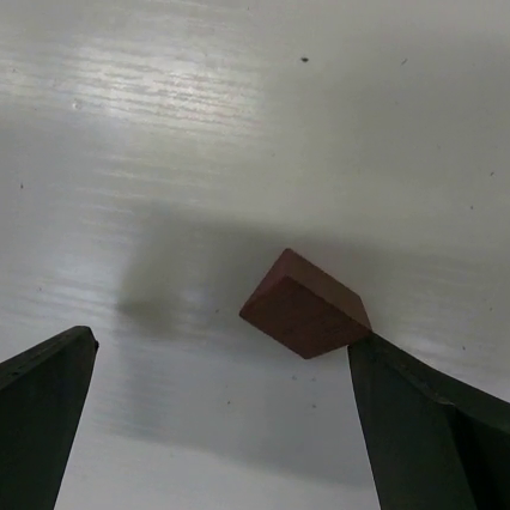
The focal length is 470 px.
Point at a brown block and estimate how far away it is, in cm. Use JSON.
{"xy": [301, 305], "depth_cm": 13.8}
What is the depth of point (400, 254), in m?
0.147
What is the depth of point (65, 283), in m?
0.164
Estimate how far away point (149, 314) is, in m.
0.164
